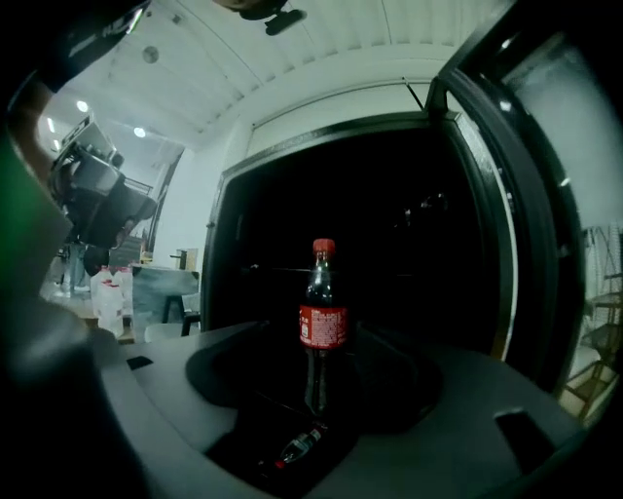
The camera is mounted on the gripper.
(1) What depth would a depth sensor at the camera report for point x=196, y=228?
Solution: approximately 115.8 cm
(2) how far behind point x=393, y=122, depth-wise, is point x=223, y=211?
Solution: approximately 10.5 cm
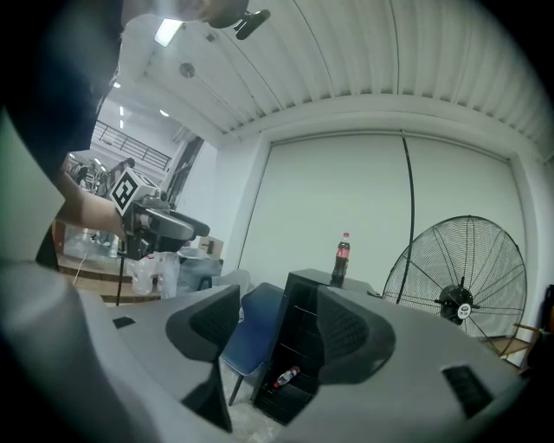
(3) What depth would a depth sensor at the camera report for point x=338, y=330?
Solution: approximately 6.1 cm
(4) how far behind point x=377, y=170, depth-wise, is point x=237, y=201?
Solution: approximately 52.0 cm
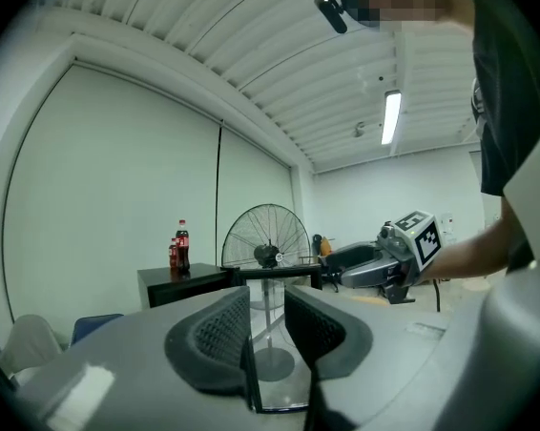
(5) What depth would a depth sensor at the camera report for point x=336, y=153?
Solution: approximately 297.0 cm
(6) how far behind point x=353, y=139, depth-wise, is point x=334, y=230?
Solution: approximately 71.9 cm
